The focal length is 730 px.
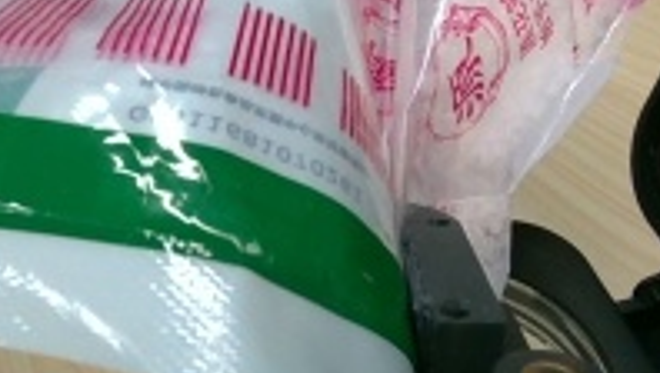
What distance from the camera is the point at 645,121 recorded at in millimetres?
146

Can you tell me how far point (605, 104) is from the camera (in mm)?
324

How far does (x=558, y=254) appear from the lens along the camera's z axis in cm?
14.7

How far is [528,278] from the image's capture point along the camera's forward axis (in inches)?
5.47

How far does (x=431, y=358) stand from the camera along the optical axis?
3.11 inches

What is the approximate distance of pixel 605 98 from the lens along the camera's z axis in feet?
1.08

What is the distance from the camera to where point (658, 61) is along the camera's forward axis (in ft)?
1.15

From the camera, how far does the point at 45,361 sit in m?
0.23
